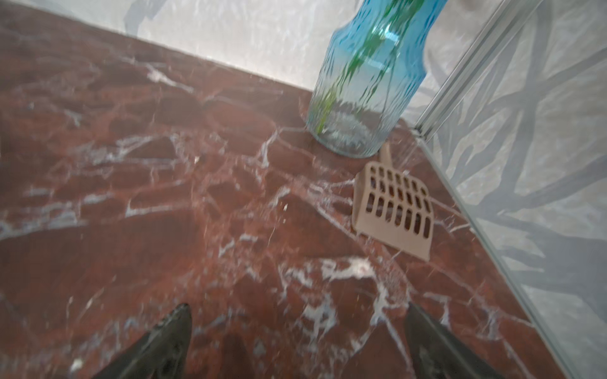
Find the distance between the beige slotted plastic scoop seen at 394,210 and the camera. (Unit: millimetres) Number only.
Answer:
226
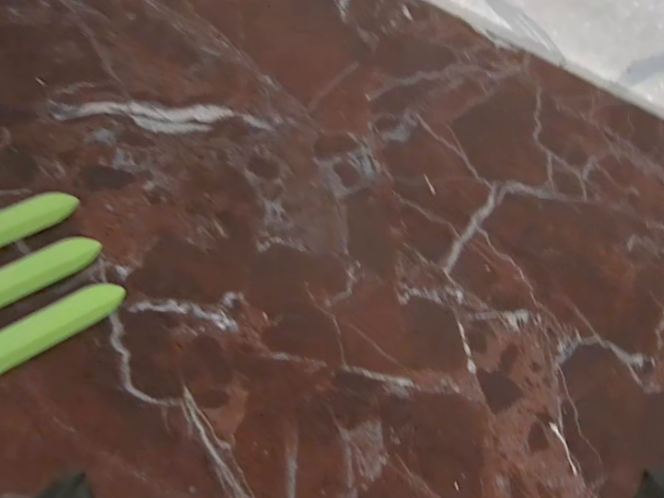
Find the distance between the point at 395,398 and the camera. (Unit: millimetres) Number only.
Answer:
357
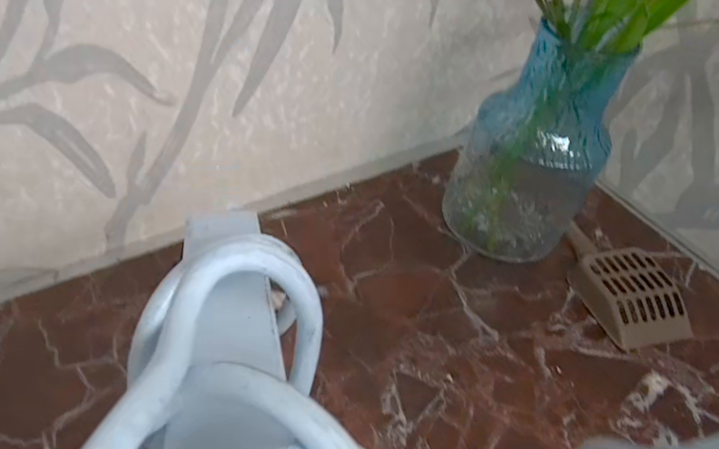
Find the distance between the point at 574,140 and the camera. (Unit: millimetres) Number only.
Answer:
602
